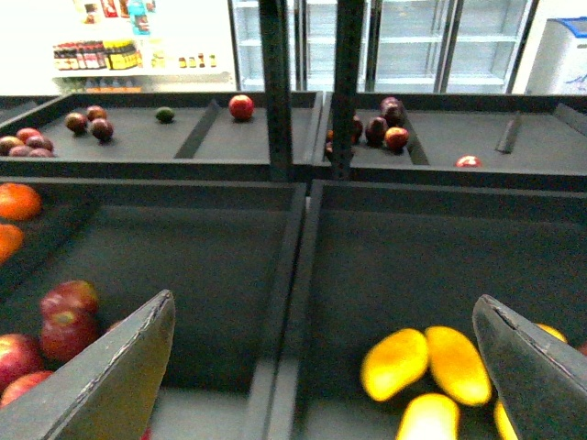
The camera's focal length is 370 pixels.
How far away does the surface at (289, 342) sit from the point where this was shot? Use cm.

47.9 centimeters

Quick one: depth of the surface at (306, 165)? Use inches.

35.3 inches

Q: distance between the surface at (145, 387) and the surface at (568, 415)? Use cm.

8.8 centimeters

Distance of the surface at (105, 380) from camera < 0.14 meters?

yes

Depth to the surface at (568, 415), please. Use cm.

7.0 centimeters

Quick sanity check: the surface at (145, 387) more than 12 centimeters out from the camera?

no

